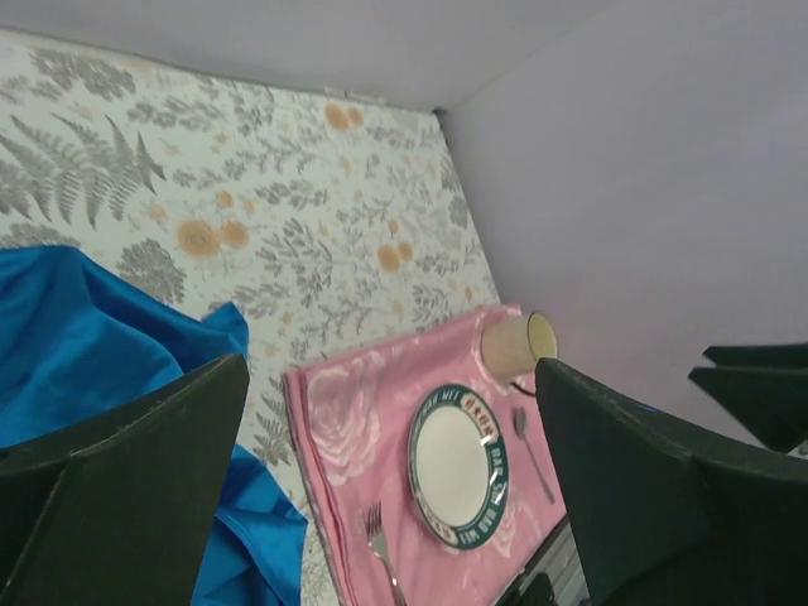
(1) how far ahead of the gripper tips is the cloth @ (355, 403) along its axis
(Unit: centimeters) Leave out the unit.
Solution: 18.4
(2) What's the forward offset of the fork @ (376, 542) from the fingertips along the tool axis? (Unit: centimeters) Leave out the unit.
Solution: 6.0
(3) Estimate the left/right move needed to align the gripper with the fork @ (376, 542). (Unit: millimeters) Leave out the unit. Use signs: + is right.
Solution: -17
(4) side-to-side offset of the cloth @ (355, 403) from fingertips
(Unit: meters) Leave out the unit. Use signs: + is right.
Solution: -0.042
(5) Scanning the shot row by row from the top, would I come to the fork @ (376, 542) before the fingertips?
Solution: no
